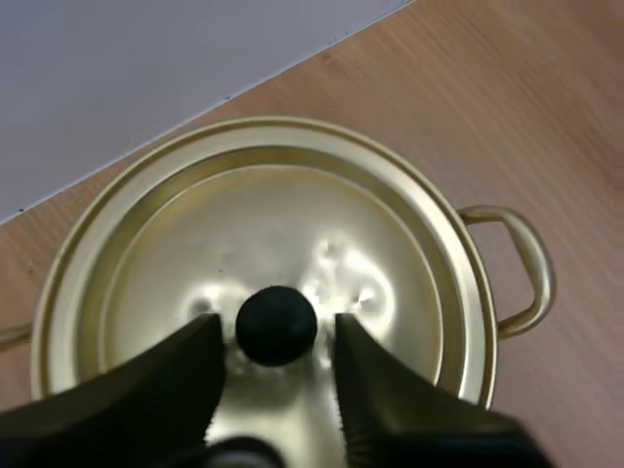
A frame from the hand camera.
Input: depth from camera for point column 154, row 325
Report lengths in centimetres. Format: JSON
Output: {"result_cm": 14.2}
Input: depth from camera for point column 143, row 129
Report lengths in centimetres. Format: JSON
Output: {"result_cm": 22.8}
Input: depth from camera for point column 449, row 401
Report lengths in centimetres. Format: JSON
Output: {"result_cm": 6.5}
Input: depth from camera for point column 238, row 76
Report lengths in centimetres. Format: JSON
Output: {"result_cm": 24.0}
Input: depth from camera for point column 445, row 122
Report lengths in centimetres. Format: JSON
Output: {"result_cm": 25.4}
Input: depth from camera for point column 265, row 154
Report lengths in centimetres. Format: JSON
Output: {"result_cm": 15.2}
